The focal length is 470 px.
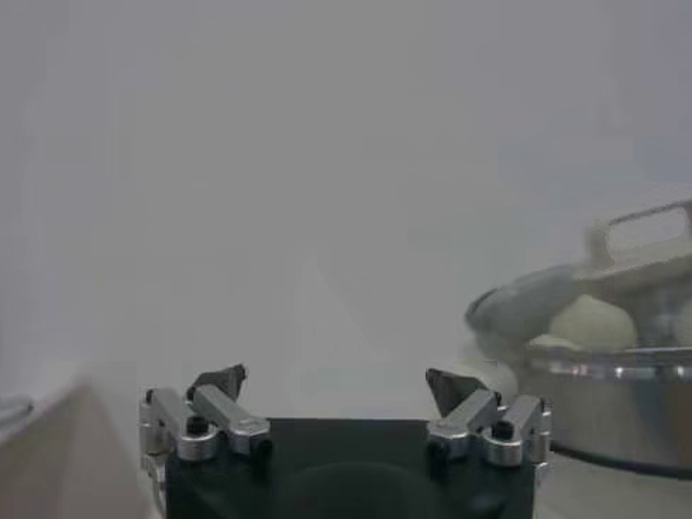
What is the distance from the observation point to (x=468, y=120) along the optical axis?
0.637 m

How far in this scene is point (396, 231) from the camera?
0.655 m

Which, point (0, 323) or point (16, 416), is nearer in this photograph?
point (16, 416)

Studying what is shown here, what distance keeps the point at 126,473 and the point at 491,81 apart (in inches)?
29.67

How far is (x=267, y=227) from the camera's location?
0.648m

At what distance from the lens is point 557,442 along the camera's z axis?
1.037ft

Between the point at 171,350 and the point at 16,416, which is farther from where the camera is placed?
the point at 171,350

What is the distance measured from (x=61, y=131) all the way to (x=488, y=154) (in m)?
0.598

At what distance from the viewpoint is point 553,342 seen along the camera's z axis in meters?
0.439

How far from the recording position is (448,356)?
0.667 m

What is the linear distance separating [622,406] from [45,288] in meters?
0.696

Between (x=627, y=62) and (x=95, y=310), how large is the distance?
79.9cm

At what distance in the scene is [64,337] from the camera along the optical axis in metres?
0.643

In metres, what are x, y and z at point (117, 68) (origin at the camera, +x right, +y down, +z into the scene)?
(-0.320, -0.267, 0.628)

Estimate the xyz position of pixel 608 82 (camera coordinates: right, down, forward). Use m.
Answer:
(0.343, -0.231, 0.624)

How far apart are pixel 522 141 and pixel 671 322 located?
0.998ft

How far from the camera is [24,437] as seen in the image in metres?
0.643

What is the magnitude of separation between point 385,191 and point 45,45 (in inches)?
20.43

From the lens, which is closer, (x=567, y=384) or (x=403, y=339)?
(x=567, y=384)

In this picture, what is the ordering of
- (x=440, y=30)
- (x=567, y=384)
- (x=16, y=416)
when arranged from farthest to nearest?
(x=440, y=30), (x=16, y=416), (x=567, y=384)

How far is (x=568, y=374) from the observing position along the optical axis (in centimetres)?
29.3

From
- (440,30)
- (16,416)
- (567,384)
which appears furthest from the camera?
(440,30)

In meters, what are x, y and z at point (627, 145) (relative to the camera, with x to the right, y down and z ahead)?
(0.371, -0.150, 0.630)
